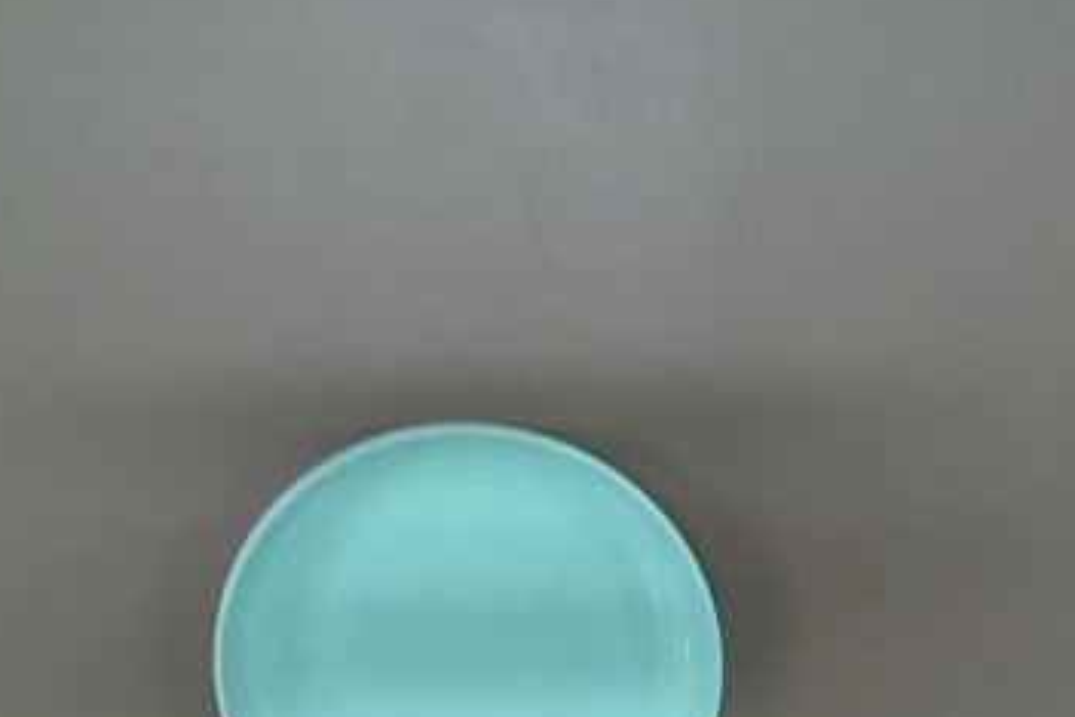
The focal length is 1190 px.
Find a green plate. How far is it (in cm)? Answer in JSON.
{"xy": [470, 657], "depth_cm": 48.2}
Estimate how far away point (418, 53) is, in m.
0.434
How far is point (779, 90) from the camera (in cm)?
43.5
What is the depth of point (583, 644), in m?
0.479
